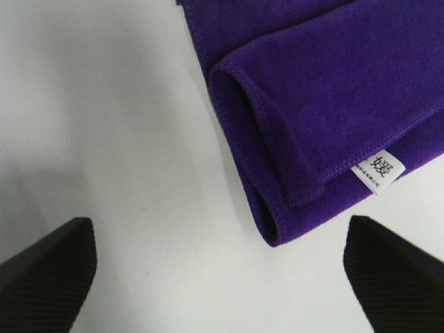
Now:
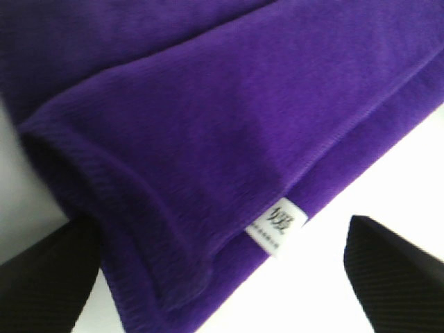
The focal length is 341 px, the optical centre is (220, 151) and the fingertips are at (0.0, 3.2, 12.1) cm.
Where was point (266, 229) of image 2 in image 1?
[369, 171]
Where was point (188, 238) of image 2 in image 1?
[308, 162]
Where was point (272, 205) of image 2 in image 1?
[375, 153]
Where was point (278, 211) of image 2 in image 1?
[380, 159]
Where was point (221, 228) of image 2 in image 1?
[333, 163]
